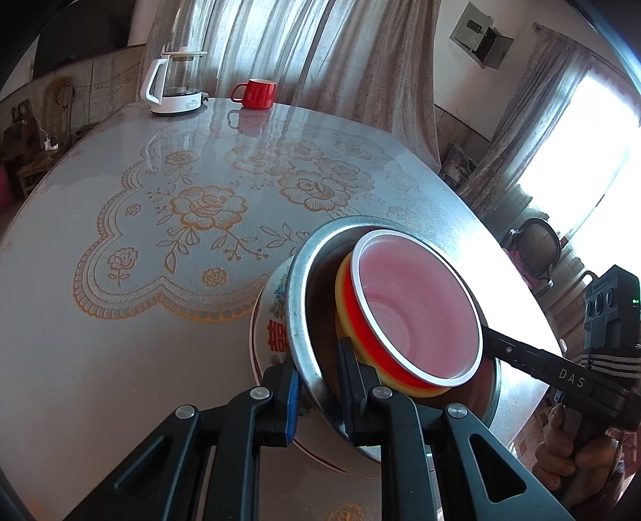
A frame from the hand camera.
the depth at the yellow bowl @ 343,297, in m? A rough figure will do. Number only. 0.13
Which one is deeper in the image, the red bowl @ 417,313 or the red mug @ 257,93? red mug
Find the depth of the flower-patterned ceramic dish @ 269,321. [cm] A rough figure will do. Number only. 14
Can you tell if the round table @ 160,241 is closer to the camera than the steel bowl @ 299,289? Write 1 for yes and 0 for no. 0
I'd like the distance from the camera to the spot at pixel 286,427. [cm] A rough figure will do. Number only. 7
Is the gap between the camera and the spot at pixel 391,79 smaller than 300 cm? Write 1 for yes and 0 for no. 1
